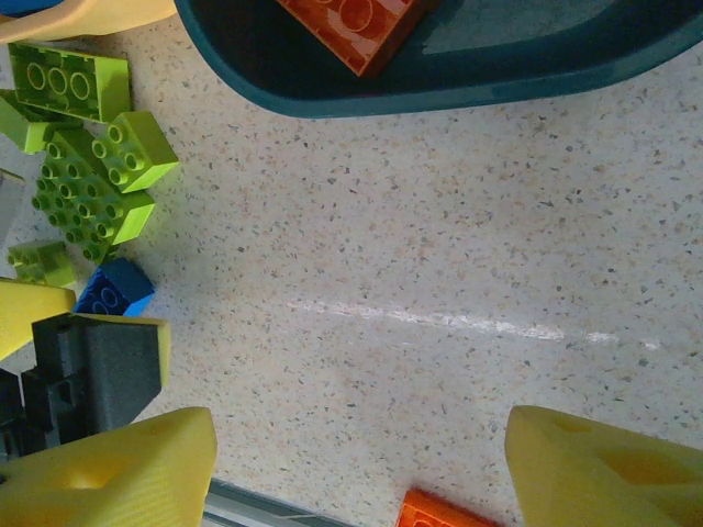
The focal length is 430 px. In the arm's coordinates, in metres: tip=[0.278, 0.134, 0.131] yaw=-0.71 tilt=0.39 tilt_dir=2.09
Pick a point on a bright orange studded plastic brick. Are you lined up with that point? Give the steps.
Bright orange studded plastic brick: at (423, 509)
Spot straight below the gripper: (453, 262)
Offset right in the picture ≈ -0.006 m
Offset up in the picture ≈ -0.145 m
Picture right, in the arm's axes = (cos(yaw), sin(yaw)) = (cos(-0.71), sin(-0.71)) = (0.758, -0.652)
Picture up, in the arm's axes = (-sin(yaw), cos(yaw)) = (0.652, 0.758)
Move = offset right * picture right + offset up * picture up = -0.006 * (0.758, -0.652) + (-0.145) * (0.652, 0.758) = (-0.099, -0.106) m
New position = tip + move = (0.278, 0.134) + (-0.099, -0.106) = (0.179, 0.028) m
Distance to move = sqrt((-0.099)^2 + (-0.106)^2) = 0.145 m
Lined up (within 0.02 m)? 0.145 >= 0.02, so no
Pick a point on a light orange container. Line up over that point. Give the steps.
Light orange container: at (64, 21)
Spot straight below the gripper: (453, 262)
Offset right in the picture ≈ -0.134 m
Offset up in the picture ≈ 0.099 m
Picture right, in the arm's axes = (cos(yaw), sin(yaw)) = (cos(-0.71), sin(-0.71)) = (0.758, -0.652)
Picture up, in the arm's axes = (-sin(yaw), cos(yaw)) = (0.652, 0.758)
Move = offset right * picture right + offset up * picture up = -0.134 * (0.758, -0.652) + 0.099 * (0.652, 0.758) = (-0.037, 0.162) m
New position = tip + move = (0.278, 0.134) + (-0.037, 0.162) = (0.241, 0.296) m
Distance to move = sqrt((-0.037)^2 + 0.162^2) = 0.166 m
Lined up already (within 0.02 m)? 0.166 >= 0.02, so no
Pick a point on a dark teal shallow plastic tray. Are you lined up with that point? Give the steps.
Dark teal shallow plastic tray: at (481, 52)
Spot straight below the gripper: (453, 262)
Offset right in the picture ≈ 0.007 m
Offset up in the picture ≈ 0.087 m
Picture right, in the arm's axes = (cos(yaw), sin(yaw)) = (cos(-0.71), sin(-0.71)) = (0.758, -0.652)
Picture up, in the arm's axes = (-sin(yaw), cos(yaw)) = (0.652, 0.758)
Move = offset right * picture right + offset up * picture up = 0.007 * (0.758, -0.652) + 0.087 * (0.652, 0.758) = (0.062, 0.061) m
New position = tip + move = (0.278, 0.134) + (0.062, 0.061) = (0.340, 0.195) m
Distance to move = sqrt(0.062^2 + 0.061^2) = 0.087 m
Lined up (within 0.02 m)? 0.087 >= 0.02, so no
